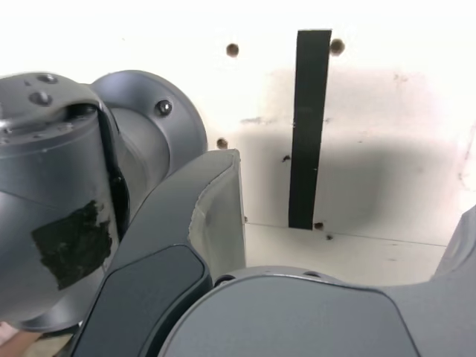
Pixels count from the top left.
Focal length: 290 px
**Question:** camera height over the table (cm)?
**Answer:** 19.8 cm

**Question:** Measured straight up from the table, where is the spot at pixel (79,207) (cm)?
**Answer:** 11.4 cm

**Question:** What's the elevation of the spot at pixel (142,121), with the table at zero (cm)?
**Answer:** 3.0 cm

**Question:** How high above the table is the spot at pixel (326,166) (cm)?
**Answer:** 0.0 cm

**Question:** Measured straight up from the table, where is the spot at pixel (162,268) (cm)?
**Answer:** 15.4 cm

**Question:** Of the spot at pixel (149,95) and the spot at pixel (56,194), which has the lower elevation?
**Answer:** The spot at pixel (149,95)

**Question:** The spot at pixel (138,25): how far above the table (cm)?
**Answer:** 0.0 cm

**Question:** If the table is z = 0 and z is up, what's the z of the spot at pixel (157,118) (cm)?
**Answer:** 2.1 cm

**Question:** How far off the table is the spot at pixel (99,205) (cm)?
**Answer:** 10.5 cm

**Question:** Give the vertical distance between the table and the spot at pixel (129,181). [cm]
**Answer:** 7.6 cm

